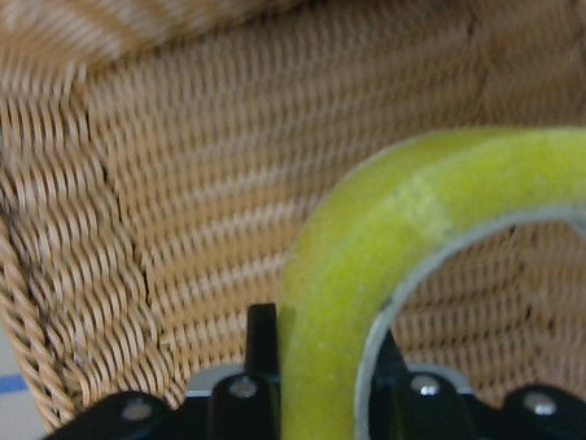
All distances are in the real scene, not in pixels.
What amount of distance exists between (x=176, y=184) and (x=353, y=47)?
0.10 m

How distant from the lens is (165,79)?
10.45 inches

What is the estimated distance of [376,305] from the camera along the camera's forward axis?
118mm

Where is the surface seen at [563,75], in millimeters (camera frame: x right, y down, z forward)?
(100, -53, 225)

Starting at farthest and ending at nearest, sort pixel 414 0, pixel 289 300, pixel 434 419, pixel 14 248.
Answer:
1. pixel 414 0
2. pixel 14 248
3. pixel 289 300
4. pixel 434 419

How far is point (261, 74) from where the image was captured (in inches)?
10.47

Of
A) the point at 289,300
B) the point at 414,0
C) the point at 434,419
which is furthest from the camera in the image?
the point at 414,0

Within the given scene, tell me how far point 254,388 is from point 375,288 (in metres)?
0.03

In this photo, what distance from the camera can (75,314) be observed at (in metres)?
0.25

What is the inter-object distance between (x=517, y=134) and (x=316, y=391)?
0.205ft

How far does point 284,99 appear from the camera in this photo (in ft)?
0.88

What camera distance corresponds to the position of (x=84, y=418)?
10.3 cm

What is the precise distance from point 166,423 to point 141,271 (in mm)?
186

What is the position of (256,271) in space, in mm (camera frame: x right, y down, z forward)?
(-17, 24, 287)

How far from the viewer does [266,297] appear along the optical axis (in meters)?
0.29

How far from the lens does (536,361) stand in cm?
28.9

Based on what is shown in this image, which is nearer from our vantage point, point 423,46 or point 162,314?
point 423,46

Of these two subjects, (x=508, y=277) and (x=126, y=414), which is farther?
(x=508, y=277)

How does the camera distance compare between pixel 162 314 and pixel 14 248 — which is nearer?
pixel 14 248

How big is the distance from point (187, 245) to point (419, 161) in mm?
179

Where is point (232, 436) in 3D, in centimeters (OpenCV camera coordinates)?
(-0.9, 3.3, 9.3)

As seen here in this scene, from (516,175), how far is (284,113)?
6.51 inches

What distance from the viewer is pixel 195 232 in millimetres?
282
